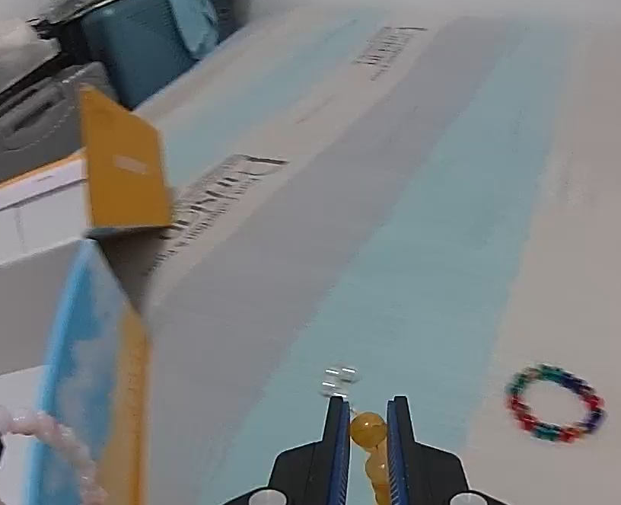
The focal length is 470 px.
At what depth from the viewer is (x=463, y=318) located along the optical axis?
14.03 inches

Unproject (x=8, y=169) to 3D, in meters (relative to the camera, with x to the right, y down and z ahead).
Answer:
(-0.622, -0.182, 0.808)

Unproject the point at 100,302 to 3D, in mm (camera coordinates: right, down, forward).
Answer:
(-155, 33, 319)

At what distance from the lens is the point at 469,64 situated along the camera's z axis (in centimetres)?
80.8

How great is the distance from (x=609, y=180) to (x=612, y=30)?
653mm

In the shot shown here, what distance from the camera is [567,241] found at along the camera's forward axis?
0.409 meters

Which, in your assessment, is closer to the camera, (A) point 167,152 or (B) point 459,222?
(B) point 459,222

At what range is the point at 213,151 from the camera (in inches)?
27.63

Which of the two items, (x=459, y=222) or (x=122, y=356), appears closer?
(x=122, y=356)

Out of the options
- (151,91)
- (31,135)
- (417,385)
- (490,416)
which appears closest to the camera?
(490,416)

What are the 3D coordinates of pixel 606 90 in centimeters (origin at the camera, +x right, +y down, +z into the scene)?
(49.8, -29.8, 66.2)

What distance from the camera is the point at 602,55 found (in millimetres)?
757

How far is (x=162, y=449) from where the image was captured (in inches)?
12.32

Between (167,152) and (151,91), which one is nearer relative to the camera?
(167,152)

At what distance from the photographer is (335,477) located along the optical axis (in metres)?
0.084

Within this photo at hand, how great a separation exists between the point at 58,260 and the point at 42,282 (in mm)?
30

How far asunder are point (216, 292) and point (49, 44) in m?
0.848

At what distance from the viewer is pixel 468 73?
775 millimetres

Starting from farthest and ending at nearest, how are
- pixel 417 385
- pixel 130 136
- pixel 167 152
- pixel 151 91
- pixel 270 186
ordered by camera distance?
pixel 151 91 → pixel 167 152 → pixel 270 186 → pixel 130 136 → pixel 417 385

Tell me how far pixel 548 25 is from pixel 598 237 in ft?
2.471

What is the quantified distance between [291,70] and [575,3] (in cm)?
67.5

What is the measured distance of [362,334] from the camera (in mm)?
362

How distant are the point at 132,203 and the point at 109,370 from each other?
0.585 ft
